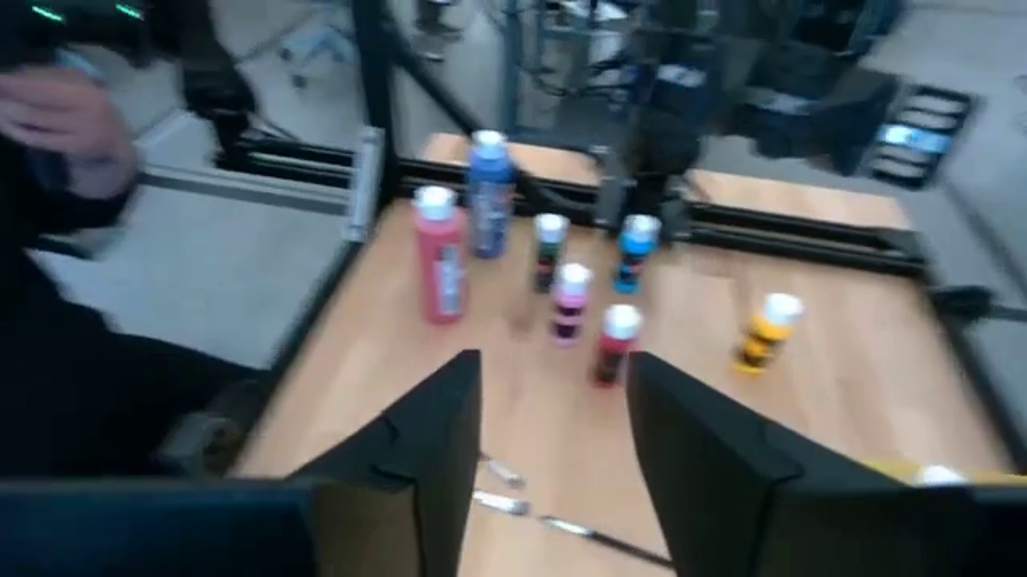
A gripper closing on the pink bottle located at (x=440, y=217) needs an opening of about 1.7 in.
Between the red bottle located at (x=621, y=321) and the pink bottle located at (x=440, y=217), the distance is 7.7 in.
